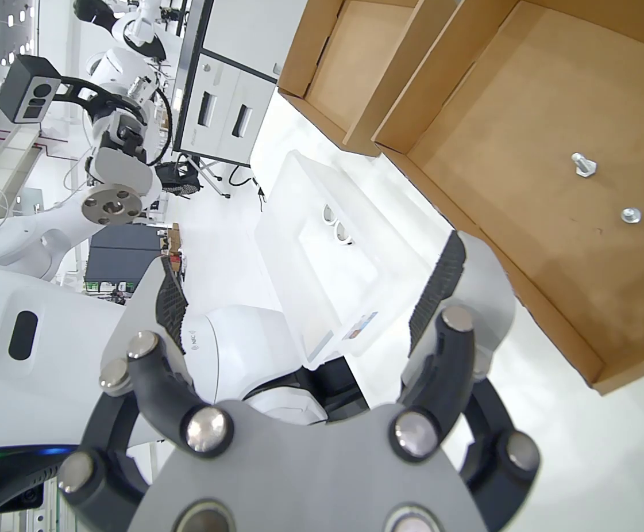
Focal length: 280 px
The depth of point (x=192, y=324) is 0.51m.
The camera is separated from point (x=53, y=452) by 0.32m.
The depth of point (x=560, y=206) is 0.24m.
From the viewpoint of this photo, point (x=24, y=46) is 4.01m away.
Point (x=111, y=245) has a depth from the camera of 3.51m.
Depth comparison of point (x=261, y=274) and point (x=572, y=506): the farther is point (x=261, y=274).
